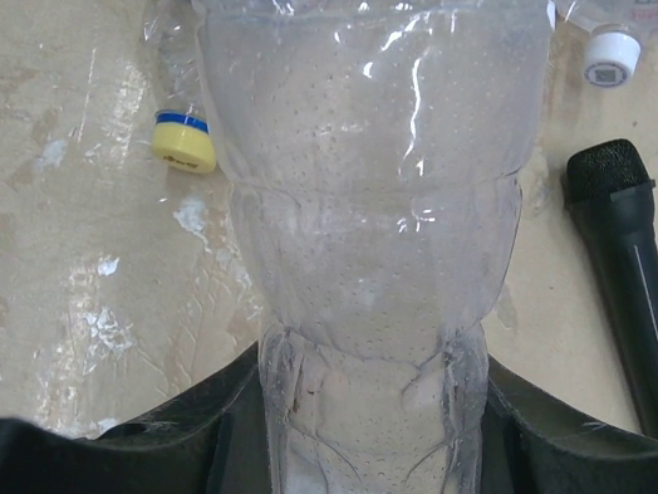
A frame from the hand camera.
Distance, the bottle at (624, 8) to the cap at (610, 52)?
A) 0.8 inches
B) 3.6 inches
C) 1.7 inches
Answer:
C) 1.7 inches
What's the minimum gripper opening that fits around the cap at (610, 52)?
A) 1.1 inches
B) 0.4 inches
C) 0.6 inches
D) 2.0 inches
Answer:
A) 1.1 inches
